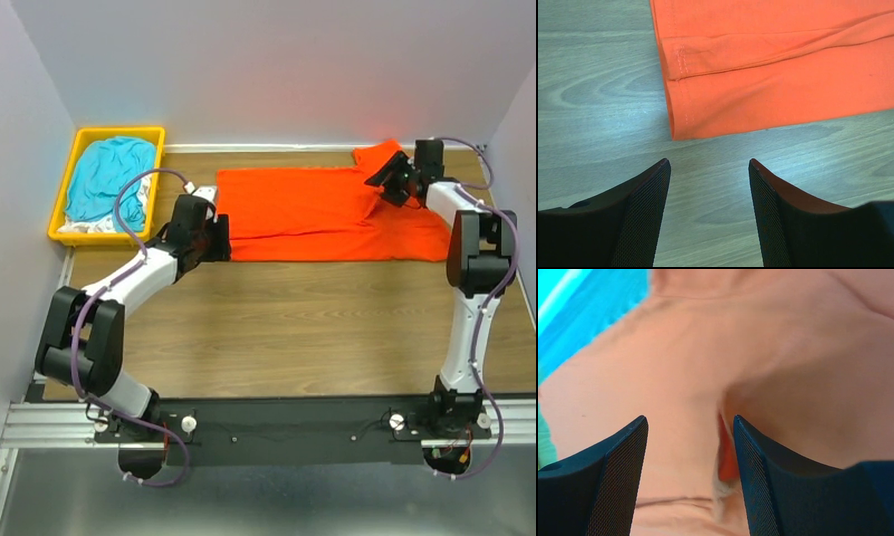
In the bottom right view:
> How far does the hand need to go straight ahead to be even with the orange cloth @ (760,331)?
4.7 centimetres
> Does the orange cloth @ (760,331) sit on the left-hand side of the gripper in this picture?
no
